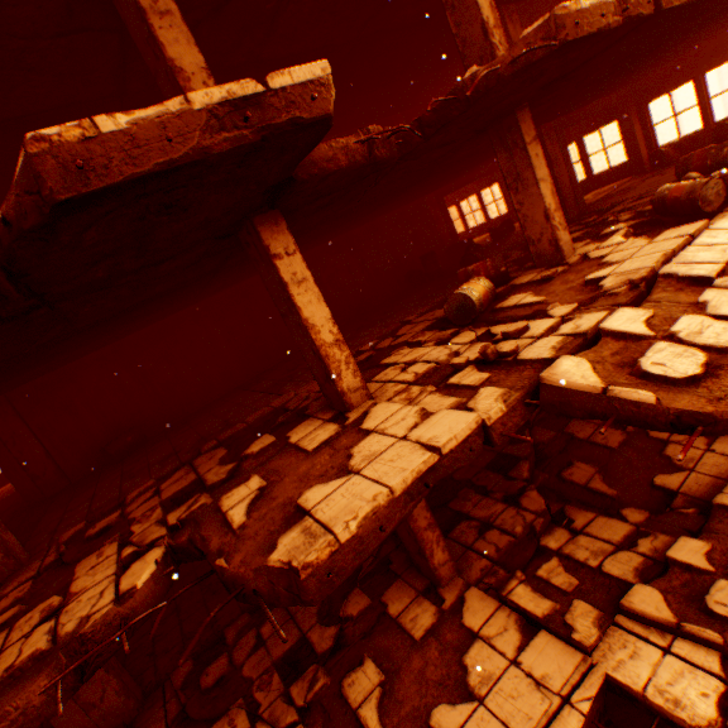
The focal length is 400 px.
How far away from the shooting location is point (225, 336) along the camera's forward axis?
39.1 ft

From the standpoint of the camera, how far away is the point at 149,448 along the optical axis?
375 inches

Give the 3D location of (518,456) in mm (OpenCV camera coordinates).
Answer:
(3046, 1850, 8061)

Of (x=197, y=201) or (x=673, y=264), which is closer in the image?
(x=197, y=201)

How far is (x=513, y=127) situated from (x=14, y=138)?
791 cm

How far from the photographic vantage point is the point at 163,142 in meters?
2.42

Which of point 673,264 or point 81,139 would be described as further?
point 673,264

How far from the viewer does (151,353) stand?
10.9 metres

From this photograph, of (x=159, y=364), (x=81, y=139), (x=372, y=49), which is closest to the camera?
(x=81, y=139)

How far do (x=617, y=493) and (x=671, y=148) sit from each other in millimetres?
11666

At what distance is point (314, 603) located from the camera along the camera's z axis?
9.32 feet

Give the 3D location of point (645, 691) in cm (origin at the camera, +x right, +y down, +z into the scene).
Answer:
(269, 316, 388)

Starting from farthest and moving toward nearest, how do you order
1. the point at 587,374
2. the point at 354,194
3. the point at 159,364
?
the point at 159,364 > the point at 354,194 > the point at 587,374

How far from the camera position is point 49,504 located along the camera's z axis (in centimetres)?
876

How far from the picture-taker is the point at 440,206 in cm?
1619

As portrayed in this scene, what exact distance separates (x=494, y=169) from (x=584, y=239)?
10702 mm

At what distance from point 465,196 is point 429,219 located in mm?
5845

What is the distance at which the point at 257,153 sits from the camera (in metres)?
2.98

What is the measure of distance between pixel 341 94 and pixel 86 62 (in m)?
6.92

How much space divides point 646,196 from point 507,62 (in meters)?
7.13

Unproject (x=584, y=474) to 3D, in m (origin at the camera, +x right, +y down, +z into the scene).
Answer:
(3.92, 1.99, 7.32)

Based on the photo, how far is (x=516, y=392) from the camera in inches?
156

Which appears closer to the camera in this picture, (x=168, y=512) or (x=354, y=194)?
(x=168, y=512)
